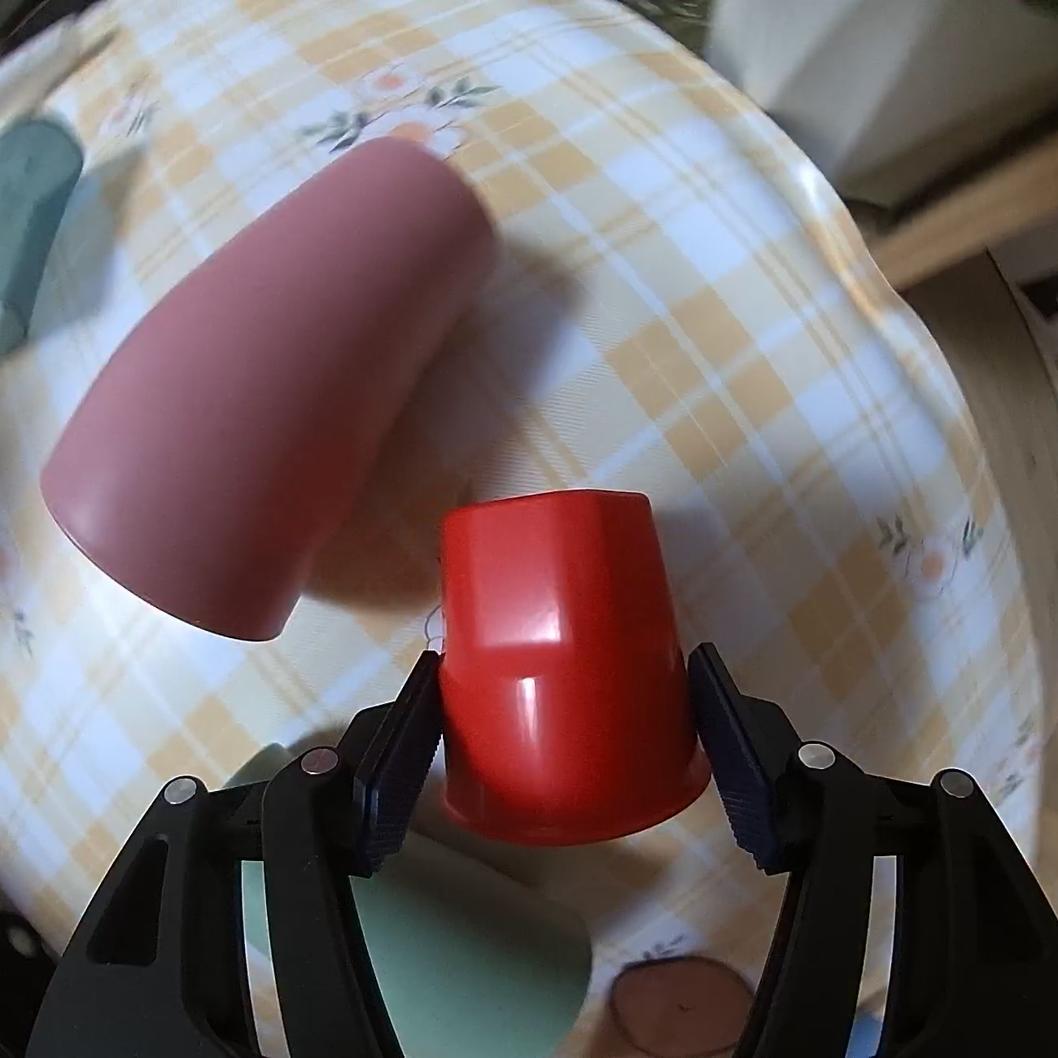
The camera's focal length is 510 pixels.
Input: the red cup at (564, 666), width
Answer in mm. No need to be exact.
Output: 51
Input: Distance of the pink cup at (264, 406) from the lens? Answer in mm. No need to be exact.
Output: 74
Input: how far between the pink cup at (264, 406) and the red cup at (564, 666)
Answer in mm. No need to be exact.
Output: 72
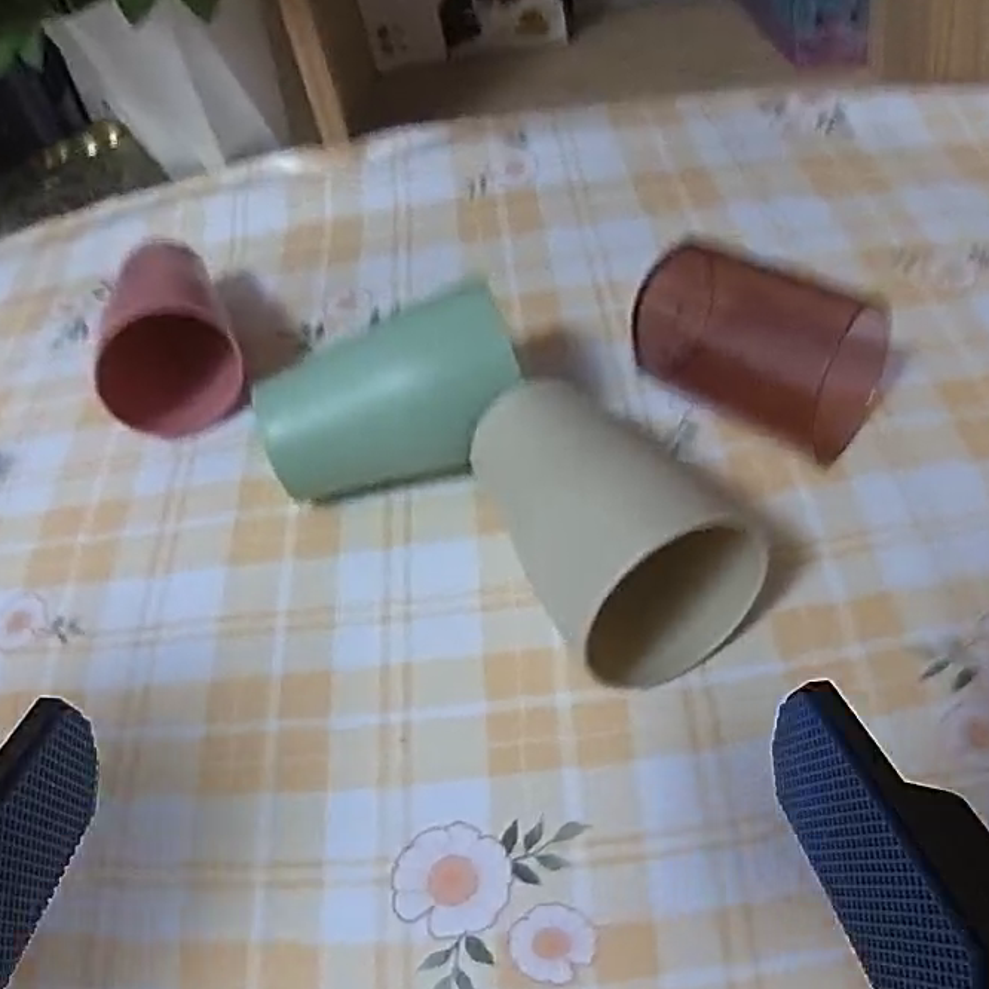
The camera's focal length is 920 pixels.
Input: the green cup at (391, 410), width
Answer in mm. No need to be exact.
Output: 67
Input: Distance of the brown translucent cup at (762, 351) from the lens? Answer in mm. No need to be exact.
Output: 331
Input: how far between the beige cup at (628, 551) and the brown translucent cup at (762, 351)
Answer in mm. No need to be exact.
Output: 119
